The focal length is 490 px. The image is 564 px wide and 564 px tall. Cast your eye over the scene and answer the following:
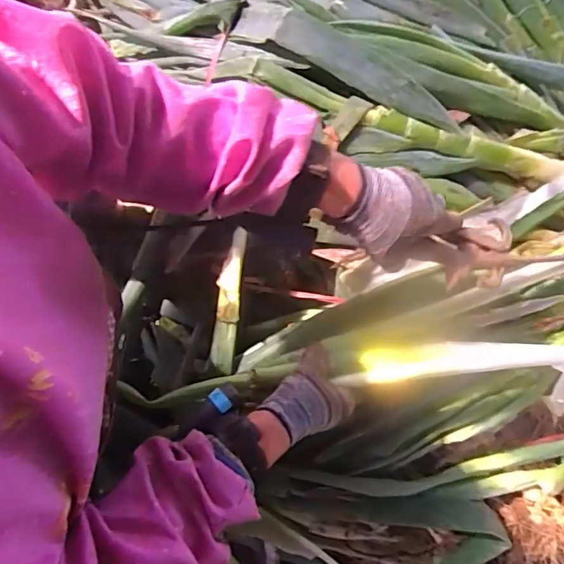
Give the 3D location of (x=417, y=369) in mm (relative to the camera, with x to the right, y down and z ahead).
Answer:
(150, 97, 537)

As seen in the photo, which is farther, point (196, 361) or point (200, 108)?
point (196, 361)

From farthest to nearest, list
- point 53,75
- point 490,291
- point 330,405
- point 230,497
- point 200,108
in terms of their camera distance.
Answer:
1. point 490,291
2. point 330,405
3. point 230,497
4. point 200,108
5. point 53,75

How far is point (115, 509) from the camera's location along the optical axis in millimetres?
396

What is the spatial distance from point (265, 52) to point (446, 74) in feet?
0.728

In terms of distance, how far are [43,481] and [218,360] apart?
0.341m

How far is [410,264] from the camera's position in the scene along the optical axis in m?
0.625

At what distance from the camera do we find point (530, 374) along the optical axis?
612mm

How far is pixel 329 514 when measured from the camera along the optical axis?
0.703m

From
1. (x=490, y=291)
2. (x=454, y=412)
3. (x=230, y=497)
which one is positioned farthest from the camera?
(x=454, y=412)

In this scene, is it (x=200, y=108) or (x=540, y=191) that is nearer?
(x=200, y=108)

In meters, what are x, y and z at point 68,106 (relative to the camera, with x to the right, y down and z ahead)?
(-0.139, -0.115, 0.317)

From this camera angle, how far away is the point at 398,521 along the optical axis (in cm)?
67.6

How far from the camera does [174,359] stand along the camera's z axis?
0.750 m

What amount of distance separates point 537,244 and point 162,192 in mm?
476

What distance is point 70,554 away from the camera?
34.7 cm

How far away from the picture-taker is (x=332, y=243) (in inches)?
25.69

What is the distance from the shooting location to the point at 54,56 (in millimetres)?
307

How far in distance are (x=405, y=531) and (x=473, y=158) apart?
0.530m

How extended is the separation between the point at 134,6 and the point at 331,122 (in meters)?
0.386

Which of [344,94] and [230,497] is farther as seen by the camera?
[344,94]

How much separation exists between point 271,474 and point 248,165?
0.523 meters

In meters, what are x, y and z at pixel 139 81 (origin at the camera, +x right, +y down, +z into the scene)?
(-0.100, -0.141, 0.341)
